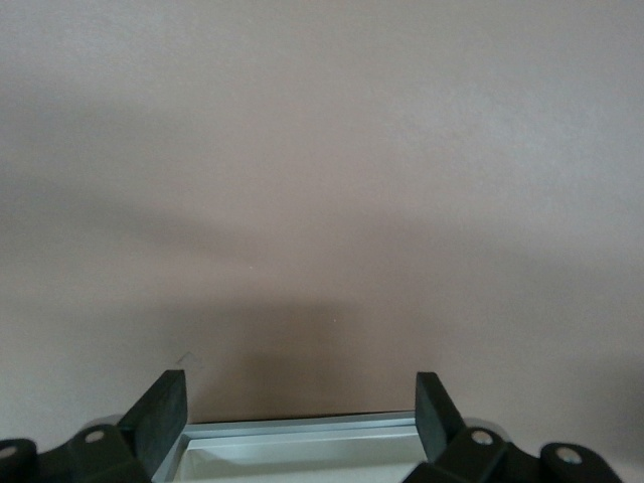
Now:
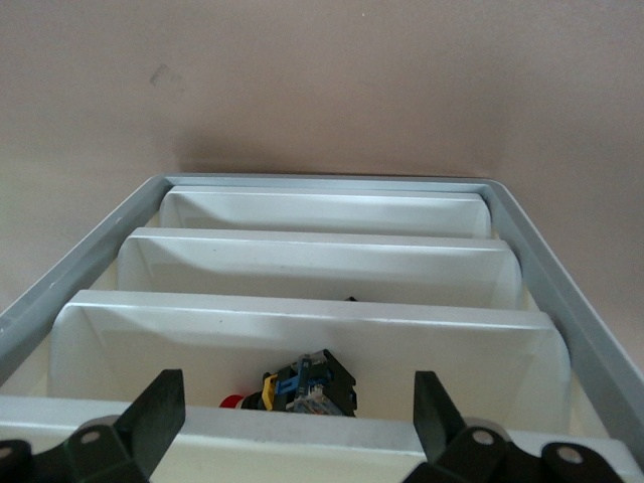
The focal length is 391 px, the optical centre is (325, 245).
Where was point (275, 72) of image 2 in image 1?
[273, 354]
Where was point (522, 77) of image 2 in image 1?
[442, 348]
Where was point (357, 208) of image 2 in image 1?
[339, 445]
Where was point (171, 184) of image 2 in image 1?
[188, 438]
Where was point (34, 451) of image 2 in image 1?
on the gripper
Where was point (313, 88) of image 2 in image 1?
[301, 361]
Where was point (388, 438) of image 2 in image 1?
out of view
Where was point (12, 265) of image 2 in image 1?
out of view
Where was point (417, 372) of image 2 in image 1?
on the gripper
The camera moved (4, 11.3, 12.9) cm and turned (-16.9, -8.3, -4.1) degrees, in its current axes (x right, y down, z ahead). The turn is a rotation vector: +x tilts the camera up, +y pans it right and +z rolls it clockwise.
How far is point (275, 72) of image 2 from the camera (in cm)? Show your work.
Same point in image 1: (273, 354)
Lens distortion: small
With the camera's turn undone = (273, 354) rotated by (16.9, 8.3, 4.1) degrees = (328, 234)
Parallax in y = 234 - 72 = 162 px
Pixels from centre = 234 - 245 = -11 px
Depth = (focal length * move down - pixels from centre * move ahead) / parallax = (391 * 11.3 - (-11) * 12.9) / 162 = (4418.3 - (-141.9)) / 162 = 4560.2 / 162 = 28.1 cm
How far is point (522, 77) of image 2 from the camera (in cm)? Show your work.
Same point in image 1: (442, 348)
Lens distortion: small
With the camera's turn undone = (442, 348) rotated by (16.9, 8.3, 4.1) degrees = (498, 243)
Parallax in y = 243 - 77 = 166 px
Pixels from centre = 243 - 245 = -2 px
Depth = (focal length * move down - pixels from centre * move ahead) / parallax = (391 * 11.3 - (-2) * 12.9) / 166 = (4418.3 - (-25.8)) / 166 = 4444.1 / 166 = 26.8 cm
